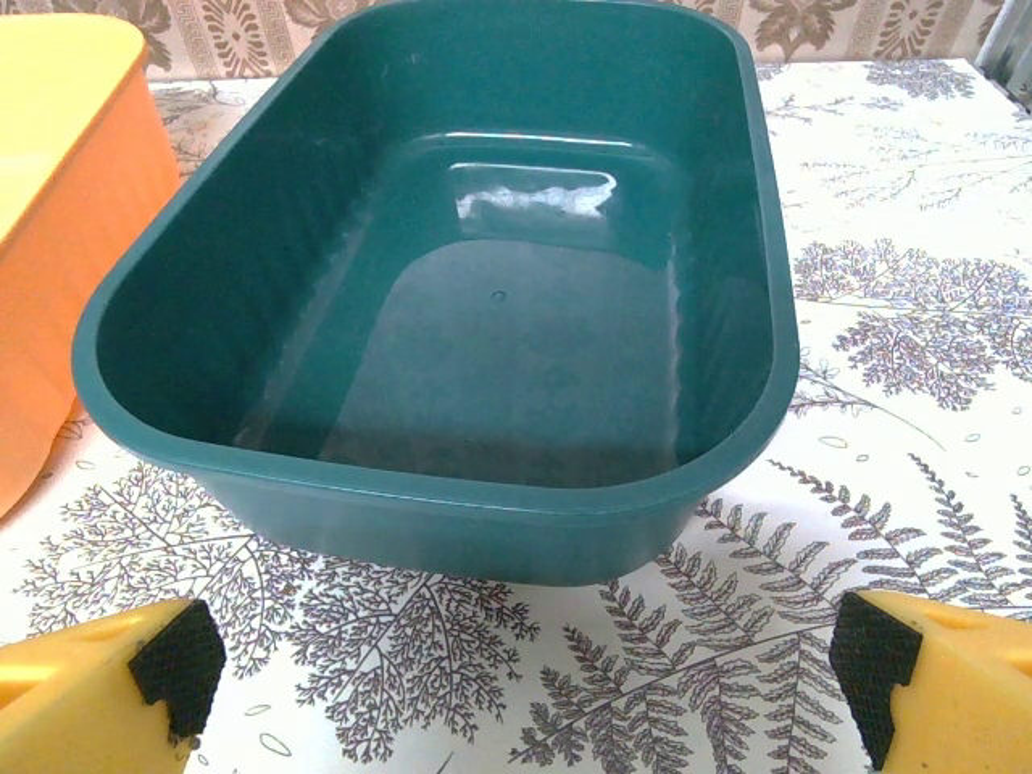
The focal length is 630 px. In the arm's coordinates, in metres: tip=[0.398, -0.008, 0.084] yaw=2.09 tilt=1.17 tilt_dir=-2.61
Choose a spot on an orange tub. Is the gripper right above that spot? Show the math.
Orange tub: at (87, 160)
Spot straight below the gripper: (535, 740)
Gap right in the image ≈ -0.143 m
Gap up in the image ≈ 0.158 m
Image right, in the arm's axes = (cos(yaw), sin(yaw)) = (cos(2.09), sin(2.09)) = (-0.496, 0.868)
Image up, in the arm's axes = (-sin(yaw), cos(yaw)) = (-0.868, -0.496)
Move = gap right × image right + gap up × image up = -0.143 × (-0.496, 0.868) + 0.158 × (-0.868, -0.496) = (-0.066, -0.202) m
Goal = tip + move = (0.398, -0.008) + (-0.066, -0.202) = (0.332, -0.210) m
Distance to move = √((-0.066)² + (-0.202)²) = 0.213 m
Lined up (within 0.02 m)? 0.213 ≥ 0.02, so no
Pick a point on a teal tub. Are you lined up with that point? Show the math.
Teal tub: at (457, 321)
Spot straight below the gripper: (535, 740)
Gap right in the image ≈ -0.025 m
Gap up in the image ≈ 0.135 m
Image right, in the arm's axes = (cos(yaw), sin(yaw)) = (cos(2.09), sin(2.09)) = (-0.496, 0.868)
Image up, in the arm's axes = (-sin(yaw), cos(yaw)) = (-0.868, -0.496)
Move = gap right × image right + gap up × image up = -0.025 × (-0.496, 0.868) + 0.135 × (-0.868, -0.496) = (-0.105, -0.089) m
Goal = tip + move = (0.398, -0.008) + (-0.105, -0.089) = (0.293, -0.097) m
Distance to move = √((-0.105)² + (-0.089)²) = 0.138 m
Lined up (within 0.02 m)? 0.138 ≥ 0.02, so no
